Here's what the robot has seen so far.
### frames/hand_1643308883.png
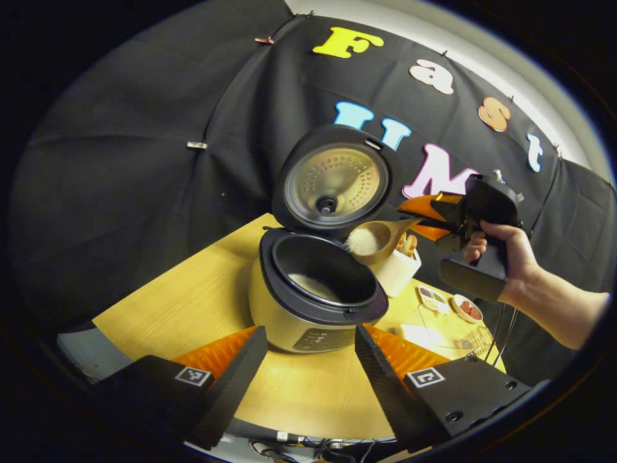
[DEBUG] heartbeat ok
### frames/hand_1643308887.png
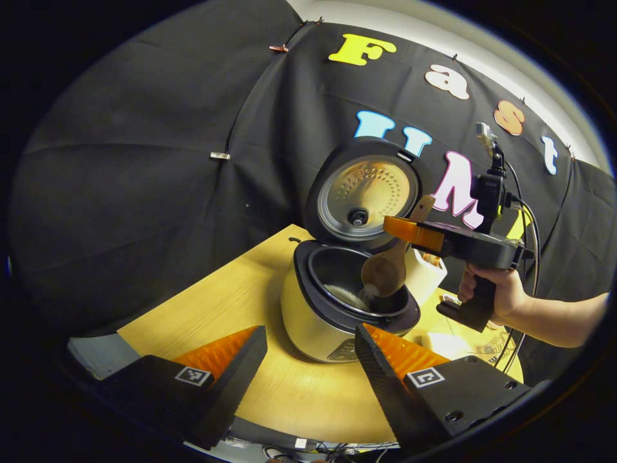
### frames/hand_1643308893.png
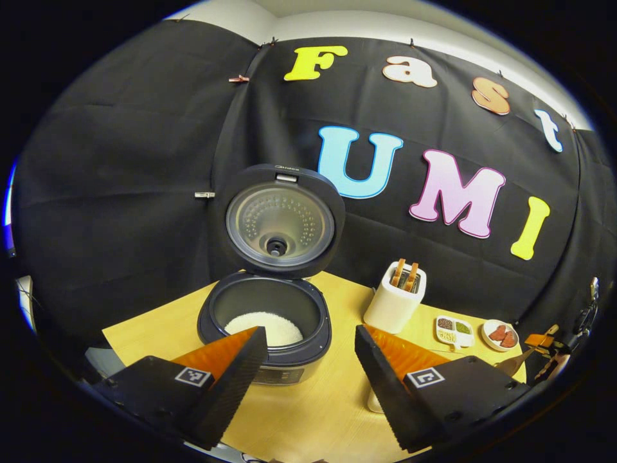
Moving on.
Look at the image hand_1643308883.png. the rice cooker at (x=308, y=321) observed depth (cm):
24.6
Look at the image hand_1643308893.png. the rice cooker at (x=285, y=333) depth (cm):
38.9
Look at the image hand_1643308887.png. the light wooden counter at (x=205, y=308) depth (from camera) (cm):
33.4
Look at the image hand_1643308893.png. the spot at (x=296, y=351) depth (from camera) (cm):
25.3
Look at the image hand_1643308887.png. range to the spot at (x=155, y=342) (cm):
21.4
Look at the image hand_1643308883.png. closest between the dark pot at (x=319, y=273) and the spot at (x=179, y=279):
spot at (x=179, y=279)
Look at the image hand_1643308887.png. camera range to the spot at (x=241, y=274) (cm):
47.5
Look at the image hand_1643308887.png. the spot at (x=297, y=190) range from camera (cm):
83.5
